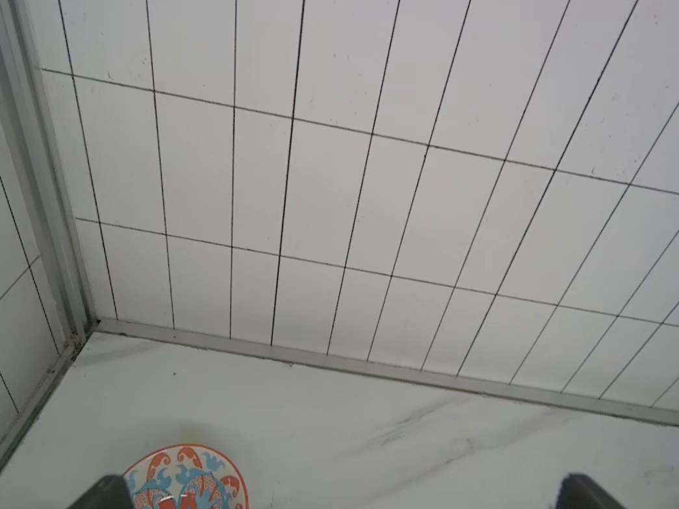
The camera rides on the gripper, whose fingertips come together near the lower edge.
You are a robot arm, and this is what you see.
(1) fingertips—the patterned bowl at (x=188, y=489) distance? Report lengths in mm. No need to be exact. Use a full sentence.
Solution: The patterned bowl sits 377 millimeters from the gripper's fingertips.
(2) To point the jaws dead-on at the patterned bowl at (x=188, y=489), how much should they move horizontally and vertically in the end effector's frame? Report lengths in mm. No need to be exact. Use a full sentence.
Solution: Aligning the claw with the patterned bowl at (x=188, y=489) in the end effector's frame takes 135 millimeters to the left and 286 millimeters down.
